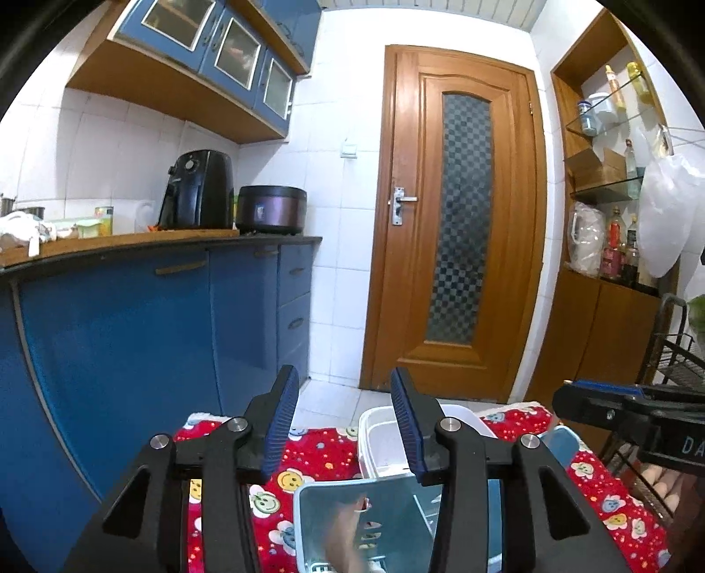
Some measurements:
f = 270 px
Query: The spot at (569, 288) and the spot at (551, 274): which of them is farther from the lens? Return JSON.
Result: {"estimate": "spot at (551, 274)"}
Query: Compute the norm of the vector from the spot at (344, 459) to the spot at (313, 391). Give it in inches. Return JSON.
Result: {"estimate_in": 46.5}
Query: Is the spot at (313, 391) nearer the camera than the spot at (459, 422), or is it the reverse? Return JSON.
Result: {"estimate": "spot at (459, 422)"}
